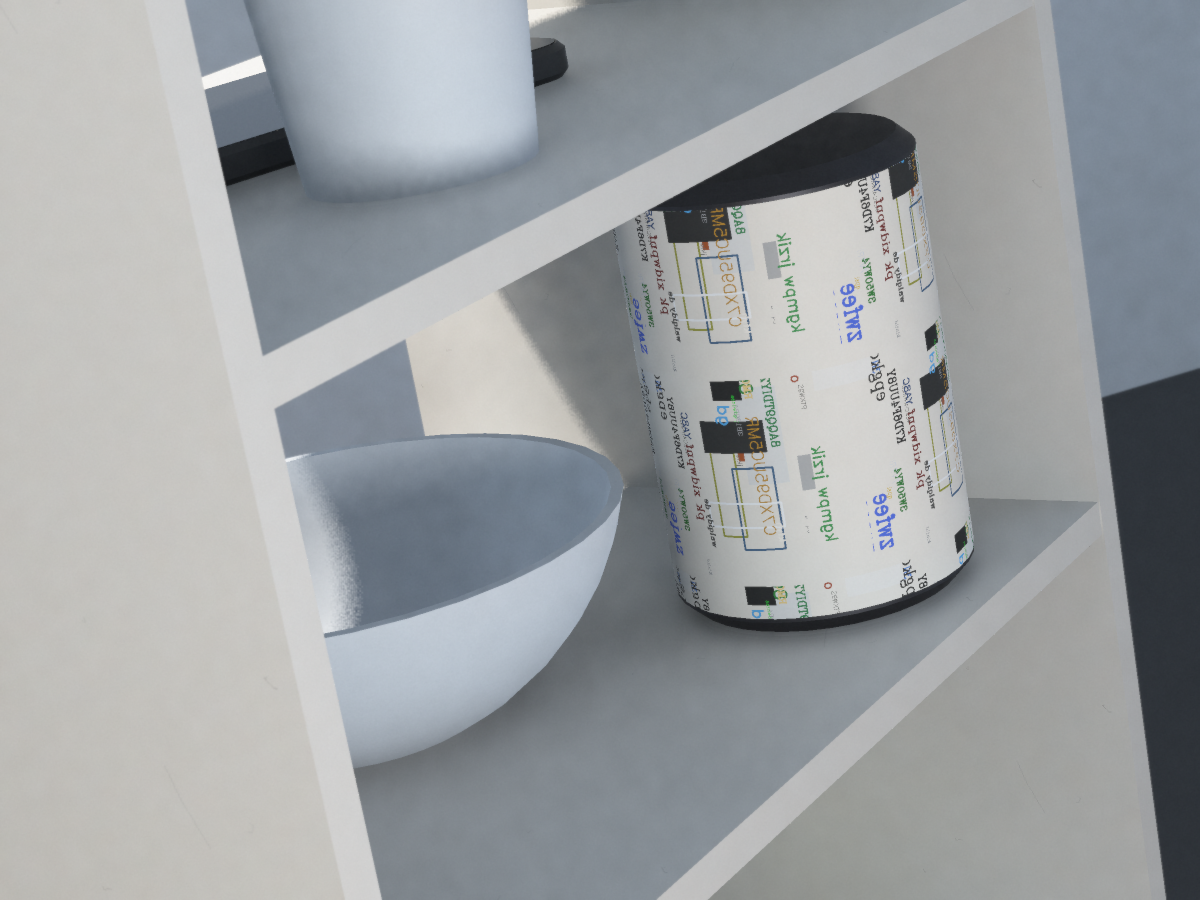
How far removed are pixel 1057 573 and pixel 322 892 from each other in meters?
0.283

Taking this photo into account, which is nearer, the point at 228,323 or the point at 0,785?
the point at 228,323

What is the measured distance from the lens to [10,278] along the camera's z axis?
1.524 feet

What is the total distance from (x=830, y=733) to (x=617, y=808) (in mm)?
51

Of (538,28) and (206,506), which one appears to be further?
(538,28)

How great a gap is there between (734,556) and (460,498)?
0.081 meters

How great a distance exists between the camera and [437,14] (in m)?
0.542

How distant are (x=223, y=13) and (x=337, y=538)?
322.7cm

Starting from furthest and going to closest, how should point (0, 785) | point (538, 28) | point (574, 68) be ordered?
1. point (538, 28)
2. point (574, 68)
3. point (0, 785)

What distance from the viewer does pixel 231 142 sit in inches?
23.60

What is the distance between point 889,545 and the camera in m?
0.666

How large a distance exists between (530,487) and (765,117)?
0.151 m

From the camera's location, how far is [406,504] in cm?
72.0

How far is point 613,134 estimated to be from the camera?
0.578 m

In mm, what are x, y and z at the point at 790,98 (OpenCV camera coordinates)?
(40, -73, 591)

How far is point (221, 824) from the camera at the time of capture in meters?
0.483

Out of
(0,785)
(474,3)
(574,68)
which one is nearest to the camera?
(0,785)

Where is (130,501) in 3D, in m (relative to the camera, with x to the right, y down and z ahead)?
(-0.077, 0.008, 0.467)

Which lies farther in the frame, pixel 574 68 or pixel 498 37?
pixel 574 68

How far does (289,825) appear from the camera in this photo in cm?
47.4

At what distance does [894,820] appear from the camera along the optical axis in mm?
793

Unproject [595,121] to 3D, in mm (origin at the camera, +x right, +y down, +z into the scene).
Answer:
(-1, -69, 595)

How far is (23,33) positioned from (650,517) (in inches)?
14.01
